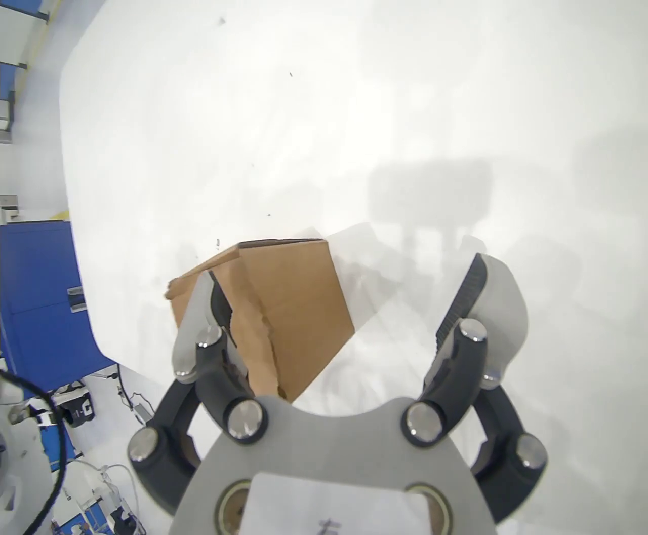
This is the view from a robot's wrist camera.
Is the point at <106, 281> nearer the camera than the point at <422, 321> is? no
Give the depth of the point at <322, 155> relative to the camera. (Unit: centimetres) 18.0
Which lies at a shorter distance from the camera: the point at <108, 259> or the point at <250, 185>? point at <250, 185>
Which is the more faraway one, the point at <213, 225> or the point at <500, 448>? point at <213, 225>
what is distance between the point at <500, 448> and the point at <322, 155>
(Unit: centimetres) 18.2
Length of the straight line joining the point at <106, 281> and the point at <422, 321> (centimetres)? 53.0
